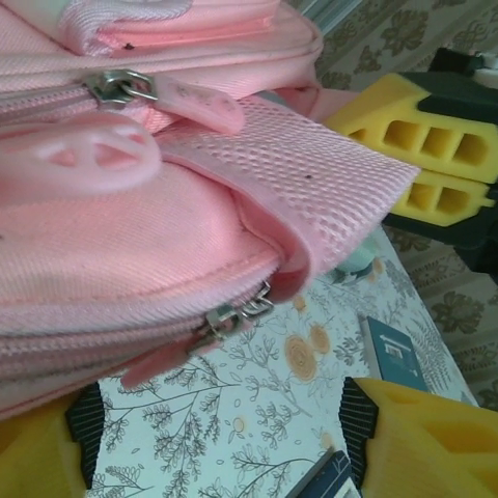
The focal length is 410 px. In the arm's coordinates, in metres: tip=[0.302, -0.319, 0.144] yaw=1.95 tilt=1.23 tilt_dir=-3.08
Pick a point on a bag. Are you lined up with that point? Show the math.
Bag: pixel (111, 248)
Where the gripper would land if lowered vertically: (24, 472)
Gap right in the image ≈ -0.039 m (as if seen from straight overhead; perspective puts the point's pixel right of the landing spot)
Gap up in the image ≈ 0.015 m
Image right, in the arm's axes = (cos(yaw), sin(yaw)) = (cos(1.95), sin(1.95)) = (-0.370, 0.929)
Image up, in the arm's axes = (-sin(yaw), cos(yaw)) = (-0.929, -0.370)
Move = gap right · image right + gap up · image up = -0.039 · (-0.370, 0.929) + 0.015 · (-0.929, -0.370) = (0.000, -0.042) m
Target = tip + move = (0.302, -0.319) + (0.000, -0.042) = (0.302, -0.361) m
Distance to move = √(0.000² + (-0.042)²) = 0.042 m
Lined up (within 0.02 m)? 0.042 ≥ 0.02, so no
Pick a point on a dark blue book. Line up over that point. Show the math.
Dark blue book: pixel (392, 360)
Where the gripper would land if lowered vertically: (24, 472)
Gap right in the image ≈ 0.337 m
Gap up in the image ≈ 0.133 m
Image right, in the arm's axes = (cos(yaw), sin(yaw)) = (cos(1.95), sin(1.95)) = (-0.370, 0.929)
Image up, in the arm's axes = (-sin(yaw), cos(yaw)) = (-0.929, -0.370)
Move = gap right · image right + gap up · image up = 0.337 · (-0.370, 0.929) + 0.133 · (-0.929, -0.370) = (-0.248, 0.264) m
Target = tip + move = (0.302, -0.319) + (-0.248, 0.264) = (0.054, -0.055) m
Distance to move = √((-0.248)² + 0.264²) = 0.362 m
Lined up before the move (within 0.02 m)? 0.362 ≥ 0.02, so no
